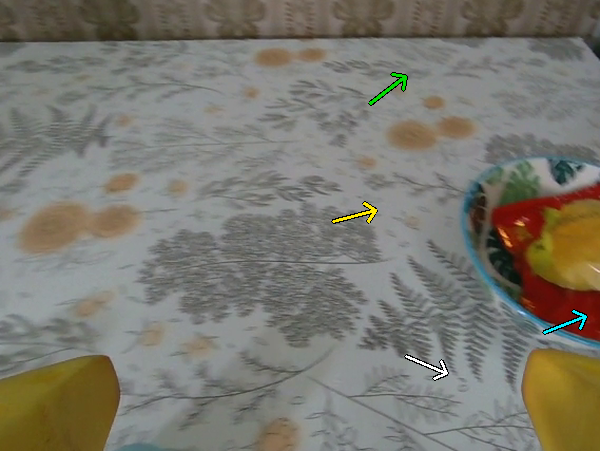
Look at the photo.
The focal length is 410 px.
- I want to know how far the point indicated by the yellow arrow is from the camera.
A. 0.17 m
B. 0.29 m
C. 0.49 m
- B
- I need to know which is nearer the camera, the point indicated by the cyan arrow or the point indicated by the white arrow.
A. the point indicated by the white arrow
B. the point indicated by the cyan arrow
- B
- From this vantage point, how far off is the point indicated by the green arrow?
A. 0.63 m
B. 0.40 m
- B
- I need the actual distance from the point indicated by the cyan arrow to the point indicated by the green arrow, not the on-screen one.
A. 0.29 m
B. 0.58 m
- A
